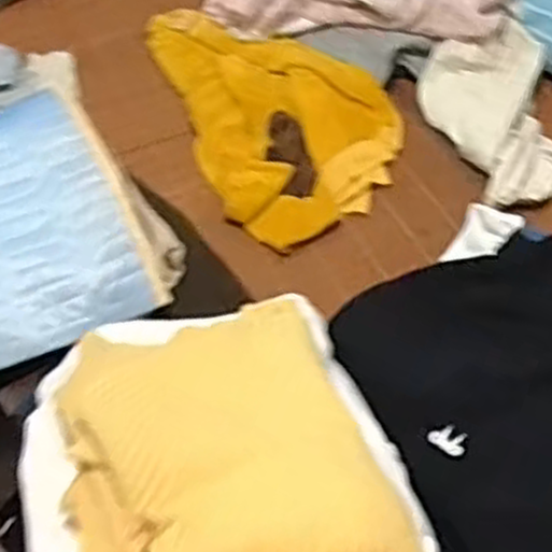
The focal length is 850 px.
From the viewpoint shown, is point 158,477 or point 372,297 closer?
point 158,477

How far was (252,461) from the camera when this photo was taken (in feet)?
1.651

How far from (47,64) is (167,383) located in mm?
1049

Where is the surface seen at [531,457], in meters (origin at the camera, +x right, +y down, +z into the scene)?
(0.172, 0.121, 0.600)

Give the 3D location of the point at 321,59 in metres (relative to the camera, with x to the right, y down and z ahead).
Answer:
(0.074, -0.354, 1.373)

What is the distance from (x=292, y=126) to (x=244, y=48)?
0.200 meters

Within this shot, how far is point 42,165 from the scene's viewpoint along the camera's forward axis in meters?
0.818

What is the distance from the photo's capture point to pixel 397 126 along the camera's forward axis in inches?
51.40

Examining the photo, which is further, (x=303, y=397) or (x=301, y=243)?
(x=301, y=243)

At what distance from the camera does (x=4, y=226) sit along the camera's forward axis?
78.6 centimetres

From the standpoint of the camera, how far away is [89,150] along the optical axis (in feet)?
2.714

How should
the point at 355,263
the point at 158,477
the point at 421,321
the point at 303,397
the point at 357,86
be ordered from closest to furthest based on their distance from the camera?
the point at 158,477 → the point at 303,397 → the point at 421,321 → the point at 355,263 → the point at 357,86

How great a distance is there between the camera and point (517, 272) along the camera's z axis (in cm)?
69.0

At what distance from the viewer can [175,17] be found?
152.8 cm

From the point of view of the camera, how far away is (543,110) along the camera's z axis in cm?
134.3

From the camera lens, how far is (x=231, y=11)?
4.608 ft

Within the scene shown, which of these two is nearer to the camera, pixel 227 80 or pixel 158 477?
pixel 158 477

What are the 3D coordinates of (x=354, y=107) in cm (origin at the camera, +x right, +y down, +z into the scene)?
(12.2, -26.3, 131.2)

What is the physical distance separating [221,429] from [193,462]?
30 millimetres

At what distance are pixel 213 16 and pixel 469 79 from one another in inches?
18.69

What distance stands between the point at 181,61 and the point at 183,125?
0.144 metres

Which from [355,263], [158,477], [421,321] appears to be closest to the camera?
[158,477]

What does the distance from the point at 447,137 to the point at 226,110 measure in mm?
345
